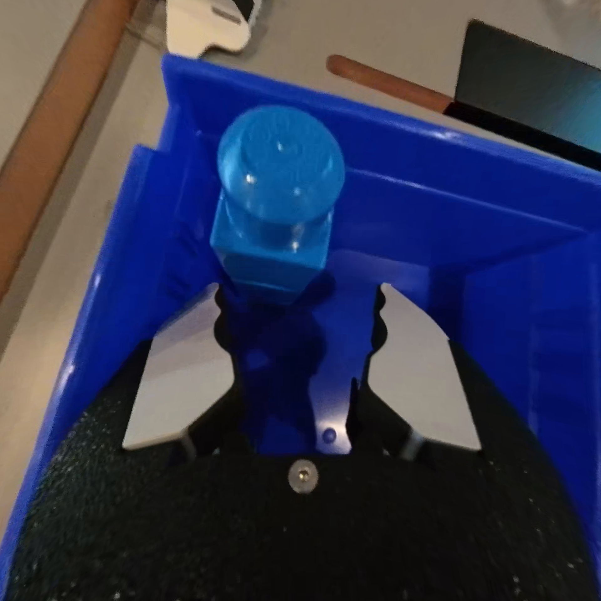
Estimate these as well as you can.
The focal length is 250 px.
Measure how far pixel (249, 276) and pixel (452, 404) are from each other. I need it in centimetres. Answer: Approx. 7.8 cm.
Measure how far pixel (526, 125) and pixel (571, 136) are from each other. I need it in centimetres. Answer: Approx. 4.8 cm.
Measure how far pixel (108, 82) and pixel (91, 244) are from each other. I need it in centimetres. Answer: Approx. 12.5 cm.
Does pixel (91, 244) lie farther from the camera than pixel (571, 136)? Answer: No.
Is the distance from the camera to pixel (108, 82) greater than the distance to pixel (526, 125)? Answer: No.
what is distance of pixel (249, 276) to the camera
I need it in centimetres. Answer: Approx. 9.9 cm.
